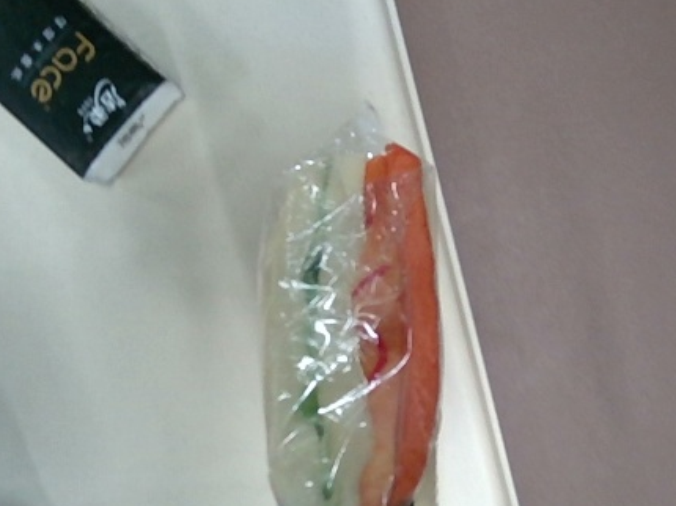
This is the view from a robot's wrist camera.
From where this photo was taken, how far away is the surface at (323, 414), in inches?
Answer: 4.7in
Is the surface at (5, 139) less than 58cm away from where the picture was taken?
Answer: yes
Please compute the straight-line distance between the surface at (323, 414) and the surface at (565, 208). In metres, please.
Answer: 0.185m
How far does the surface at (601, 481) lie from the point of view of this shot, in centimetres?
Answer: 26.5cm
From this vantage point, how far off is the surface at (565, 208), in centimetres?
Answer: 26.4cm
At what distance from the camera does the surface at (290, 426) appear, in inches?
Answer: 4.8in
